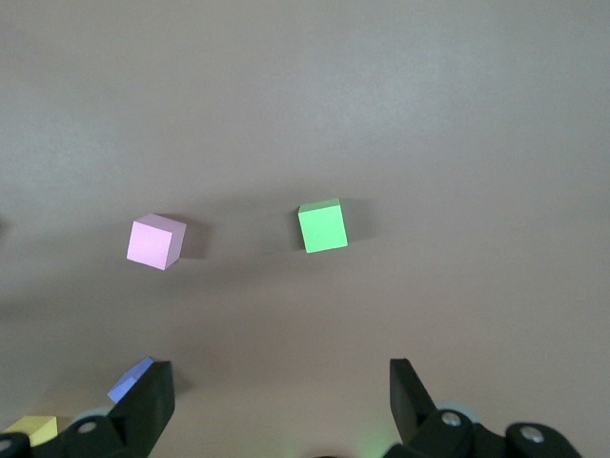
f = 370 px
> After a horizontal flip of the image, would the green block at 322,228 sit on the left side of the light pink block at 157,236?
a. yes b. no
a
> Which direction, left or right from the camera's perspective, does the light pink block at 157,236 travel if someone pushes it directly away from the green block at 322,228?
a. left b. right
a
